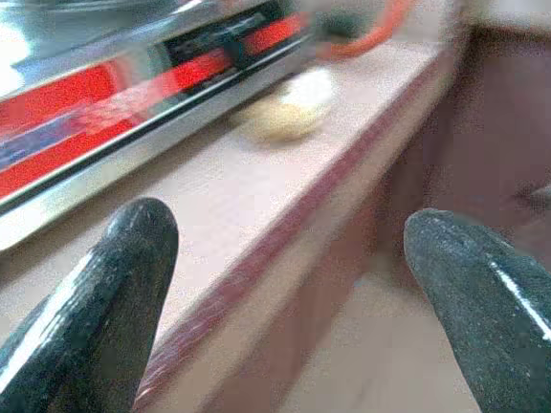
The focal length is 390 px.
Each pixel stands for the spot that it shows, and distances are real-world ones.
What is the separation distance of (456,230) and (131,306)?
0.068 metres

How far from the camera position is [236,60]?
35.3cm

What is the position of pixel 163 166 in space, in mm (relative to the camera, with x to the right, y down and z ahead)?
(-88, -31, 303)

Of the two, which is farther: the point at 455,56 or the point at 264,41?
the point at 455,56

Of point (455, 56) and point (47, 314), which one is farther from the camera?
point (455, 56)

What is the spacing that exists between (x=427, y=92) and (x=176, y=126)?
350 millimetres

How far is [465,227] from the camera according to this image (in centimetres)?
8.3

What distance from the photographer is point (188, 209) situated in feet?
0.885

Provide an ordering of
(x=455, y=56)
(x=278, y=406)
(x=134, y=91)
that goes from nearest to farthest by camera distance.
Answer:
(x=134, y=91) < (x=455, y=56) < (x=278, y=406)

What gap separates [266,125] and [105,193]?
135mm

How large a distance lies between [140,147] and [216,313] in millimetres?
136

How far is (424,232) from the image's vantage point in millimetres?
93

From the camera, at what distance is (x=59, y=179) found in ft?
0.788

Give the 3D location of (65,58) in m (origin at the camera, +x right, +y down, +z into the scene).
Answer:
(-0.133, -0.094, 0.243)

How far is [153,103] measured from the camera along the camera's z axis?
0.291 metres

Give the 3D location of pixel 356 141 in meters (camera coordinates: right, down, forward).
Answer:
(0.074, -0.060, 0.356)

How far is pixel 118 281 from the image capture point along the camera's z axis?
0.066 meters

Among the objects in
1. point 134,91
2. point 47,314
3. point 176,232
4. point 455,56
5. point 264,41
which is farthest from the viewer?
point 455,56

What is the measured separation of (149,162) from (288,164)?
0.110 m

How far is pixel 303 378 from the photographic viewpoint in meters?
0.845

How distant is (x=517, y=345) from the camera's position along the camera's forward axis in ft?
0.208

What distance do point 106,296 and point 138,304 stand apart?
11 mm

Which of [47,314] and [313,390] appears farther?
[313,390]
